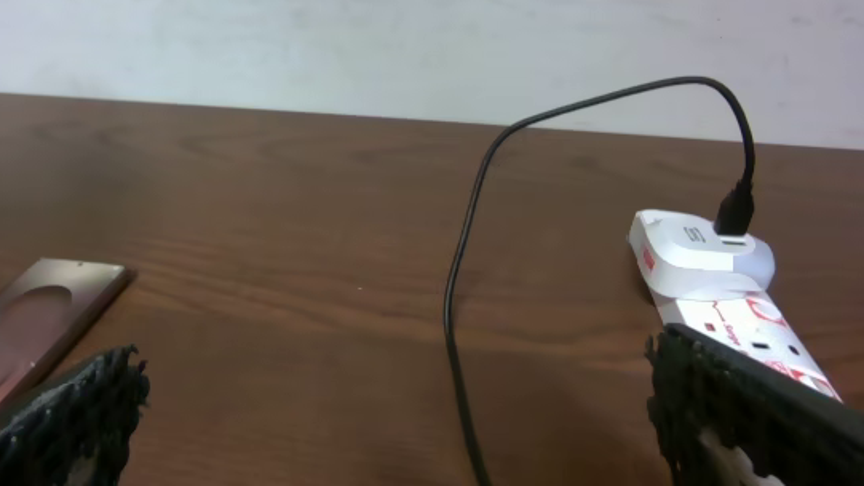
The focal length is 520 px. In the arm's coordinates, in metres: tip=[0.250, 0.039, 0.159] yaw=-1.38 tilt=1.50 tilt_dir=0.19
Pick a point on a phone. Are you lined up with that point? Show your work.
Phone: at (7, 328)
Where the gripper would land if lowered straight down: below the image
Offset right in the image: about -0.235 m
Offset up in the image: about 0.175 m
Image right, in the arm's axes = (cos(yaw), sin(yaw)) = (cos(-1.38), sin(-1.38)) = (0.190, -0.982)
Image up, in the arm's axes = (-sin(yaw), cos(yaw)) = (0.982, 0.190)
Move = offset right * image right + offset up * image up = -0.235 * (0.190, -0.982) + 0.175 * (0.982, 0.190) = (0.127, 0.264) m
Goal = tip + move = (0.250, 0.039) + (0.127, 0.264) = (0.377, 0.303) m
Distance to move = sqrt(0.127^2 + 0.264^2) = 0.293 m
Lined up (within 0.02 m)? 0.293 >= 0.02, so no
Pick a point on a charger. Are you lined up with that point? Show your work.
Charger: at (695, 253)
Where the gripper would land if lowered straight down: below the image
Offset right in the image: about 0.186 m
Offset up in the image: about 0.185 m
Image right, in the arm's axes = (cos(yaw), sin(yaw)) = (cos(-1.38), sin(-1.38)) = (0.190, -0.982)
Image up, in the arm's axes = (-sin(yaw), cos(yaw)) = (0.982, 0.190)
Move = offset right * image right + offset up * image up = 0.186 * (0.190, -0.982) + 0.185 * (0.982, 0.190) = (0.217, -0.148) m
Goal = tip + move = (0.250, 0.039) + (0.217, -0.148) = (0.467, -0.109) m
Distance to move = sqrt(0.217^2 + (-0.148)^2) = 0.263 m
Lined up (within 0.02 m)? 0.263 >= 0.02, so no
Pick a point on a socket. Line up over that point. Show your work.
Socket: at (717, 286)
Where the gripper would land if lowered straight down: below the image
Offset right in the image: about 0.200 m
Offset up in the image: about 0.177 m
Image right, in the arm's axes = (cos(yaw), sin(yaw)) = (cos(-1.38), sin(-1.38)) = (0.190, -0.982)
Image up, in the arm's axes = (-sin(yaw), cos(yaw)) = (0.982, 0.190)
Move = offset right * image right + offset up * image up = 0.200 * (0.190, -0.982) + 0.177 * (0.982, 0.190) = (0.212, -0.163) m
Goal = tip + move = (0.250, 0.039) + (0.212, -0.163) = (0.462, -0.124) m
Distance to move = sqrt(0.212^2 + (-0.163)^2) = 0.267 m
Lined up already (within 0.02 m)? 0.267 >= 0.02, so no
